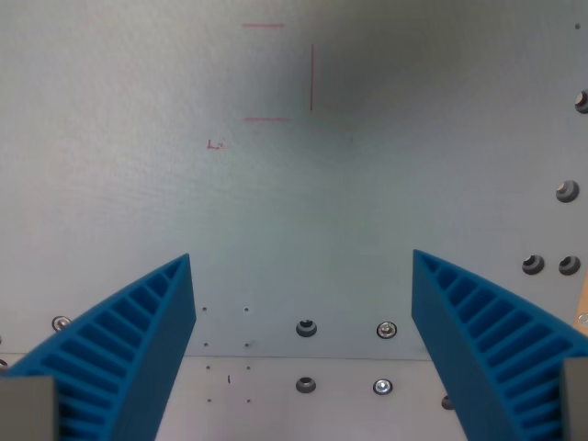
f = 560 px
How far away from the viewer does pixel 513,269 sit in cm? Digits only.
43.4
Is the grey table at 276,211 out past 75 cm from the camera? Reply YES or NO.
NO
Pick the farther one: pixel 345,74 or pixel 9,334.
pixel 9,334
If I'm looking through this camera, how far away is pixel 207,420 in cm? Digits only.
48.5
